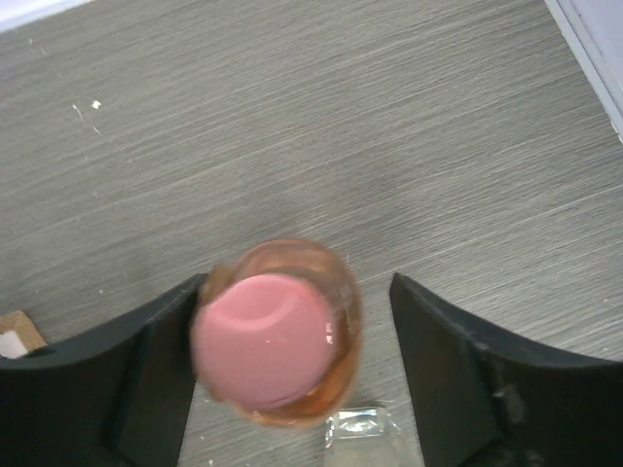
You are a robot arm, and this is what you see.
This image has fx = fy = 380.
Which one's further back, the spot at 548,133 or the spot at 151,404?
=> The spot at 548,133 is further away.
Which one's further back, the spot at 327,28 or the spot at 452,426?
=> The spot at 327,28 is further away.
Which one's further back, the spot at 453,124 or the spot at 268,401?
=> The spot at 453,124 is further away.
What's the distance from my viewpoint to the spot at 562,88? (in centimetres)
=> The camera is 30.4cm from the spot at 562,88.
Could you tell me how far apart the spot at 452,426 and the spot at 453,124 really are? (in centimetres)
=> Close to 26.8cm.
